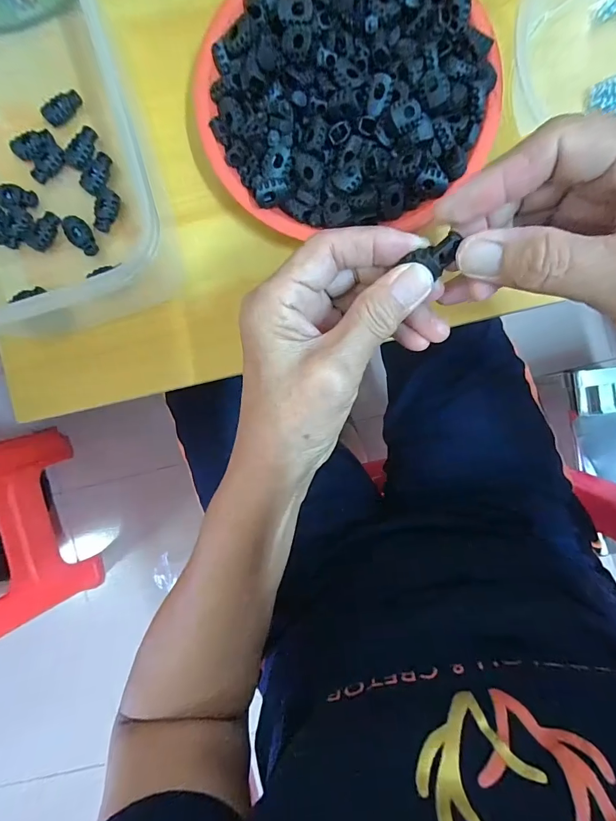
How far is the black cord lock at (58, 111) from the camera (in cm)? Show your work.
Opposite edges: (46, 121), (79, 94)
Actual span ~ 3.0 cm
Span in the image = sqrt((79 - 46)**2 + (121 - 94)**2) = 43 px
Focal length ~ 390 px
Distance = focal length * actual span / span in the image = 390 * 3.0 / 43 = 27.2 cm
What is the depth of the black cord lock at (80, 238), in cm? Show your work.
Opposite edges: (67, 216), (94, 256)
Actual span ~ 3.5 cm
Span in the image = sqrt((94 - 67)**2 + (256 - 216)**2) = 48 px
Distance = focal length * actual span / span in the image = 390 * 3.5 / 48 = 28.4 cm
